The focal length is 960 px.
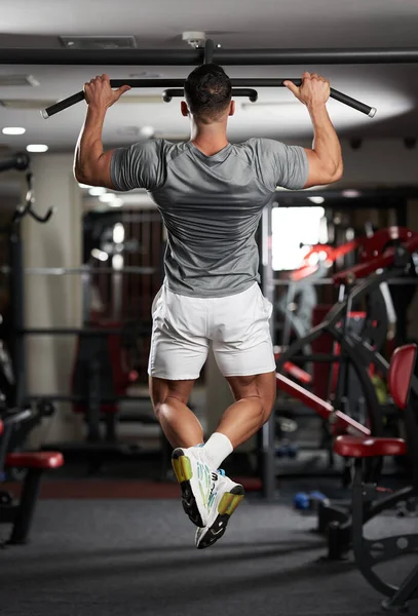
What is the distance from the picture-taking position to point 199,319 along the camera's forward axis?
2680 mm

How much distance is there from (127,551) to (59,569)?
1.46 feet

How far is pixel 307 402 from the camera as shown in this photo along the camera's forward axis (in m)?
5.70

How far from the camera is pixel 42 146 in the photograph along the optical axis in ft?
13.1

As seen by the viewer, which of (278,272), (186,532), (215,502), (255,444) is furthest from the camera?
(278,272)

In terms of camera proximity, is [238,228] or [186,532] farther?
[186,532]

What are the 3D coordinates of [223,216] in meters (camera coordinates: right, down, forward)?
(0.04, -0.25, 2.63)

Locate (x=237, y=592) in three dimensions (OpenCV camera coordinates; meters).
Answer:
(0.13, 1.25, 4.23)

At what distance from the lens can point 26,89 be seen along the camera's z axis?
15.0 feet

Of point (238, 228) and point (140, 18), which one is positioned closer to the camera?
point (238, 228)

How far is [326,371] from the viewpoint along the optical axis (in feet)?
21.9

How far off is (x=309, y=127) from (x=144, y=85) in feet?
10.2

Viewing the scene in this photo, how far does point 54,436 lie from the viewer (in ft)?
24.5

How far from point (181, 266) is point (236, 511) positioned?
11.3ft

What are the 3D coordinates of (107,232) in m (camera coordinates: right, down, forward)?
(-0.94, -0.70, 8.96)

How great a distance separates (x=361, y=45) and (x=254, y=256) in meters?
1.85

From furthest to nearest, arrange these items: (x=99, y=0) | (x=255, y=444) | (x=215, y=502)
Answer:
1. (x=255, y=444)
2. (x=99, y=0)
3. (x=215, y=502)

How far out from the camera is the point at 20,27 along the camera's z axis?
12.7 feet

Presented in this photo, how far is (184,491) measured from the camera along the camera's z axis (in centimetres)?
254

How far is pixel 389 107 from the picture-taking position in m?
5.38

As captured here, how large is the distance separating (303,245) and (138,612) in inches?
112

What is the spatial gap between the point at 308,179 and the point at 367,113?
32cm
